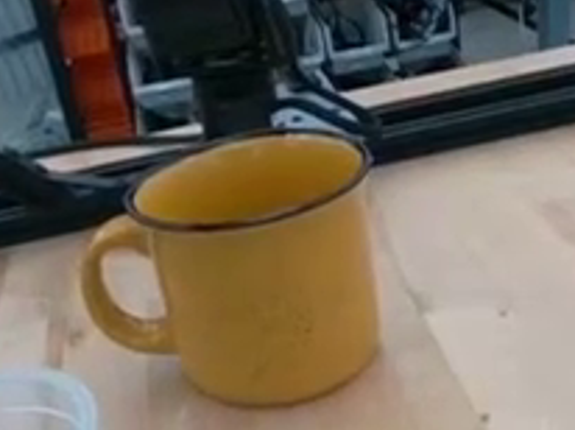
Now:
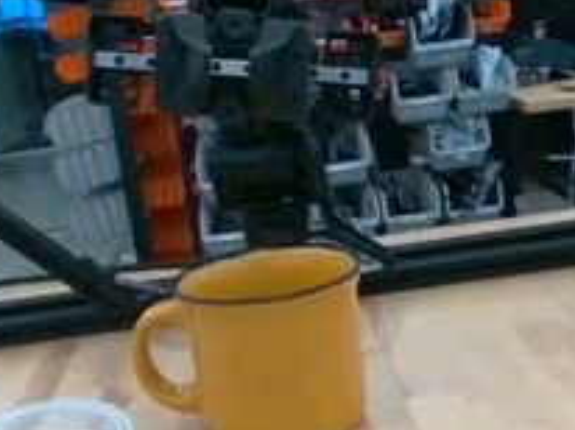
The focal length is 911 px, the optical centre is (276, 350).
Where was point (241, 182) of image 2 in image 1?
[192, 49]
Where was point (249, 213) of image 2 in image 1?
[203, 81]
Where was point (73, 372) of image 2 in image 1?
[9, 296]
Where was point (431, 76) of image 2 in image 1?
out of view
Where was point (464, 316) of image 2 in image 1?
[472, 195]
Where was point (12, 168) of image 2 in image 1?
out of view
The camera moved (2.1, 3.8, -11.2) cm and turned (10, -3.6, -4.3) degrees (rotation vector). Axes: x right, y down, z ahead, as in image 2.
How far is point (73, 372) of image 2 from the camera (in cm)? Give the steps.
Match in image 1: (9, 296)
Lens distortion: small
Corrected for the turn = (9, 296) rotated by (-10, 3.6, 4.3) degrees = (68, 437)
Disparity in y = 437 − 372 = 65 px
Pixels from centre = 437 − 350 = 87 px
Depth = (focal length × move down − pixels from centre × move ahead) / disparity = (911 × 3.8 − 87 × (-11.2)) / 65 = (3461.8 − (-974.4)) / 65 = 4436.2 / 65 = 68.2 cm
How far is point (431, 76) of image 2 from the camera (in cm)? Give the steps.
Match in image 1: out of view, so can't triangulate
Depth ≈ 222.2 cm
